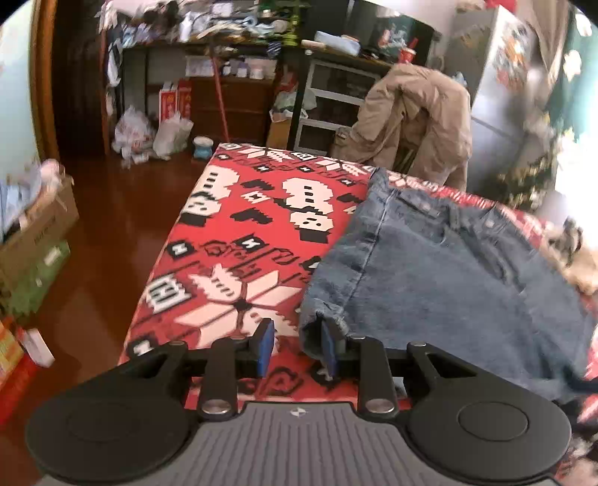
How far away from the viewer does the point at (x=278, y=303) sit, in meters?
0.224 meters.
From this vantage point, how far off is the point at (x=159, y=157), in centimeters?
146.5 centimeters.
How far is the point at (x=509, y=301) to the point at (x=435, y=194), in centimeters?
28.0 centimeters.
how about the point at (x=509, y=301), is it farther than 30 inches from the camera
Nope.
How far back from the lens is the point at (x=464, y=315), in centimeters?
23.1 centimeters.
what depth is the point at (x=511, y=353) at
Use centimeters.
21.1 centimeters.
